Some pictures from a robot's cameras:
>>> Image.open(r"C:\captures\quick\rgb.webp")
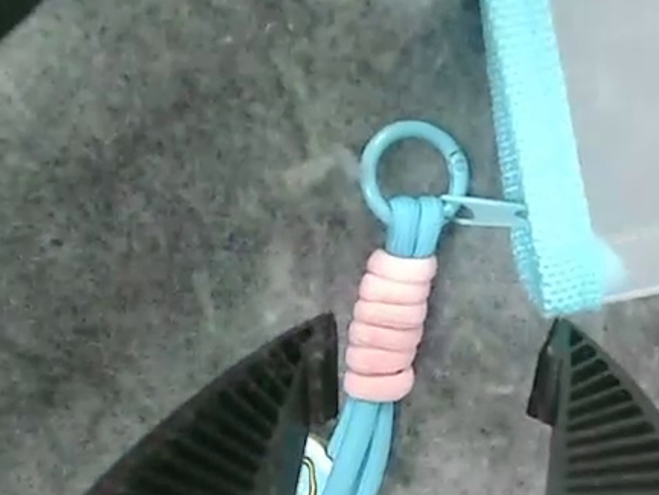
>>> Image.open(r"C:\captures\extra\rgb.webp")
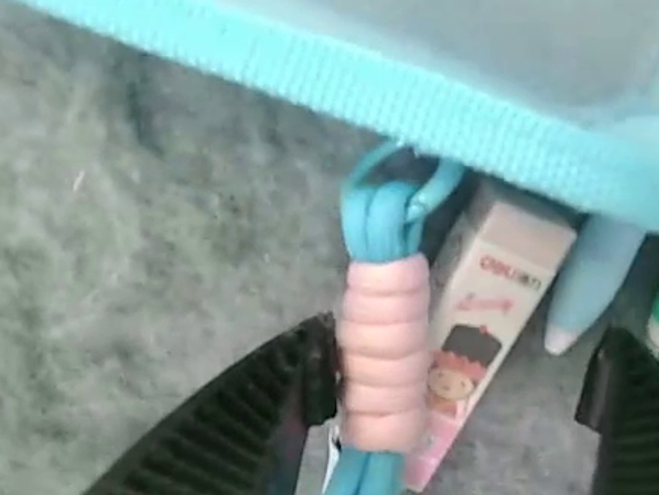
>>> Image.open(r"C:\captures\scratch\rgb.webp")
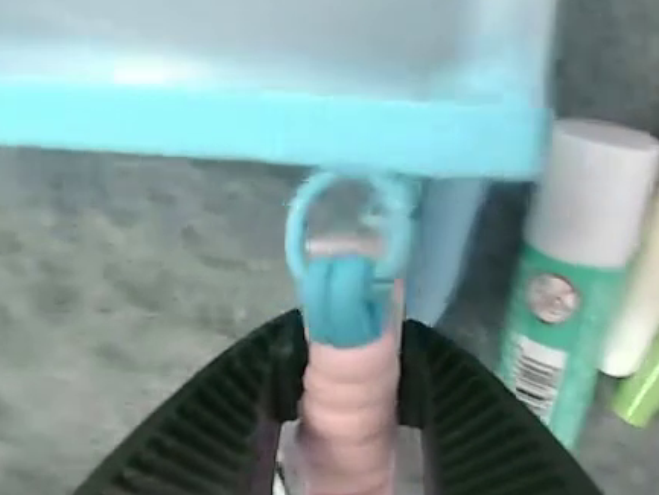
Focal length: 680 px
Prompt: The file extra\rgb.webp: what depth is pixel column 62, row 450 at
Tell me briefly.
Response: It's about 6.4 inches away.

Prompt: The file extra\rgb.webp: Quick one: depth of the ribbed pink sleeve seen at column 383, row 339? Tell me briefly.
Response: About 4.7 inches.

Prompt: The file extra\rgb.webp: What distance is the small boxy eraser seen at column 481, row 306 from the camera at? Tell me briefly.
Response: Maybe 5.1 inches.

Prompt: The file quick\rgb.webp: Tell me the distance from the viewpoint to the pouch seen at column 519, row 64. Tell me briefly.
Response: The pouch seen at column 519, row 64 sits about 5.8 inches away.

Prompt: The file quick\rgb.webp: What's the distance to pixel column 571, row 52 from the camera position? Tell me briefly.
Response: Around 6.2 inches.

